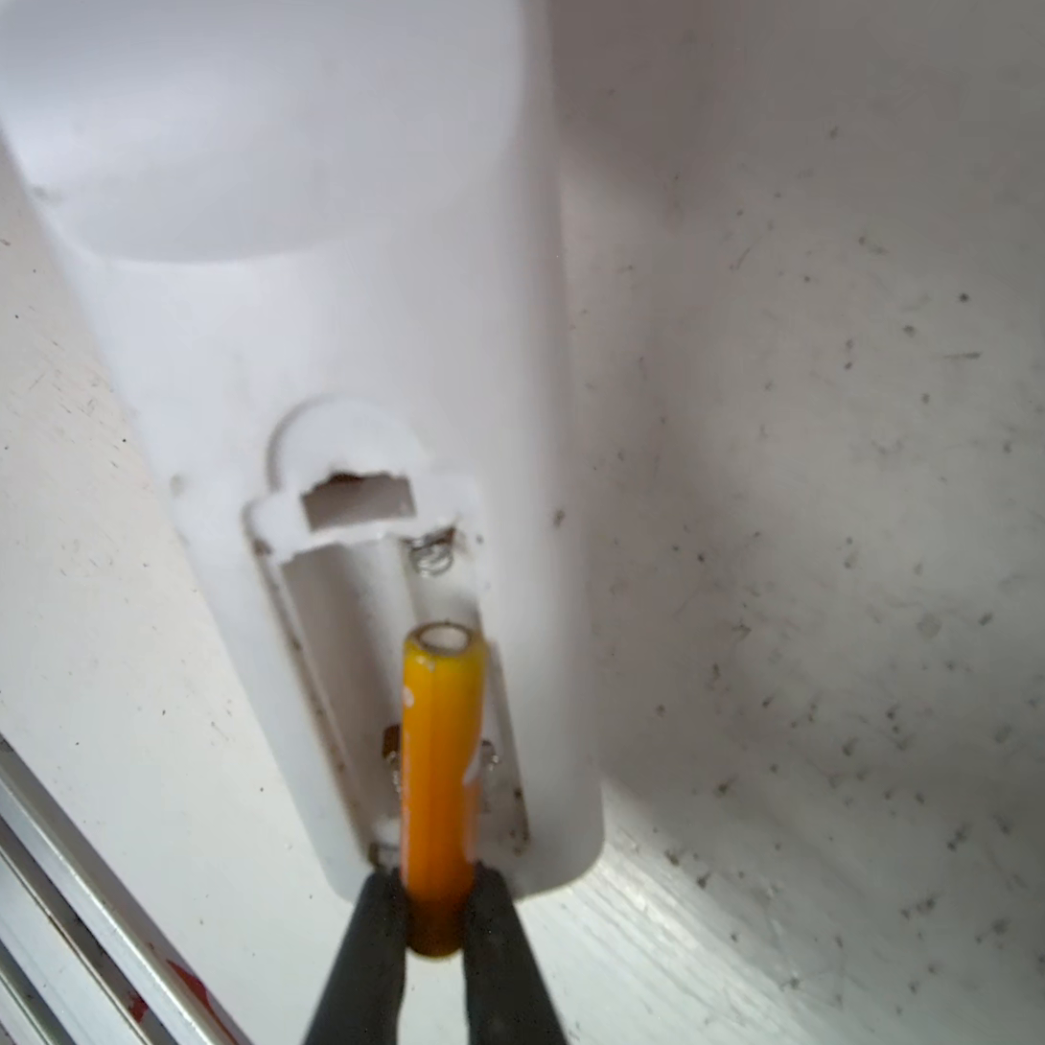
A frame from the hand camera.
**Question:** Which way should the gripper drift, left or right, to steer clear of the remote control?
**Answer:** Right

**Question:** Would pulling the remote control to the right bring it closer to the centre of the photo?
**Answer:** Yes

